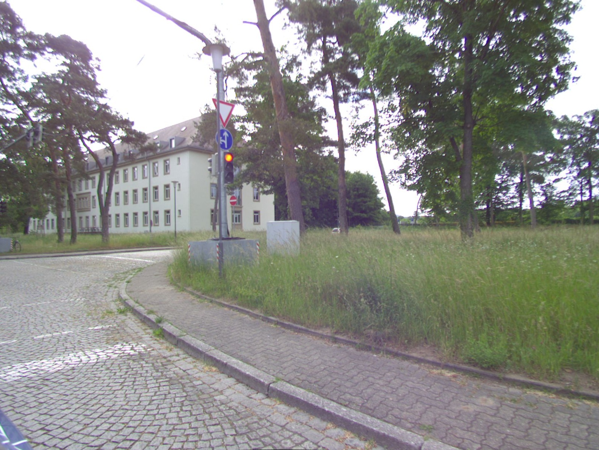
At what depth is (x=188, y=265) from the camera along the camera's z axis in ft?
32.7

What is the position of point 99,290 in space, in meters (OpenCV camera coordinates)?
(-5.32, 1.69, 9.72)

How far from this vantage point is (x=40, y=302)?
7.73 meters

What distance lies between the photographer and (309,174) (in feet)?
82.4

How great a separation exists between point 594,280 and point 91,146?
29295mm

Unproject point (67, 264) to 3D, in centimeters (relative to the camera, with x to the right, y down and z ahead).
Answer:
(-1110, 183, 1744)

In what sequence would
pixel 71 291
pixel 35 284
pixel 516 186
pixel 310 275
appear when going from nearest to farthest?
pixel 310 275
pixel 71 291
pixel 35 284
pixel 516 186

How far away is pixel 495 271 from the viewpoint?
4917 mm

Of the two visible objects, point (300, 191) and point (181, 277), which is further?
point (300, 191)

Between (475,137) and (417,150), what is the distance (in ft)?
10.5

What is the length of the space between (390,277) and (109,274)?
475 inches

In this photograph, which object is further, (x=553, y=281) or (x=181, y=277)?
(x=181, y=277)

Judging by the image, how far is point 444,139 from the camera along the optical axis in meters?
18.1

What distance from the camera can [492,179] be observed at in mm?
18482

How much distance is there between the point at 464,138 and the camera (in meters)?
19.8

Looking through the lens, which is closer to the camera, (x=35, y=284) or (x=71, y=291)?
(x=71, y=291)

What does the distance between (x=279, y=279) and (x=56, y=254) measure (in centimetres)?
2324

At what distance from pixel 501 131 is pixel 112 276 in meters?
16.9

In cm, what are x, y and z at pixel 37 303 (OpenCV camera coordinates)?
(-550, 161, 765)

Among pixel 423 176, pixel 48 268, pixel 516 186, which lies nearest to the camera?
pixel 48 268

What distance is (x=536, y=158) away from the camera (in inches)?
1553

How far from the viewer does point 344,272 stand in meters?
6.20

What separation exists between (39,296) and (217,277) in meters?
4.32
